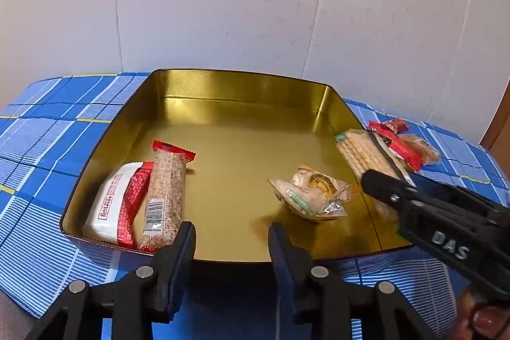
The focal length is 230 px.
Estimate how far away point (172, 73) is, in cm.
32.4
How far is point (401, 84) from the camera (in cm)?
41.0
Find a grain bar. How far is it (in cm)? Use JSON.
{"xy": [165, 199], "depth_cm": 17.5}
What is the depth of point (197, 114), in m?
0.32
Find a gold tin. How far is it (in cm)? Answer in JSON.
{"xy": [237, 80], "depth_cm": 33.1}
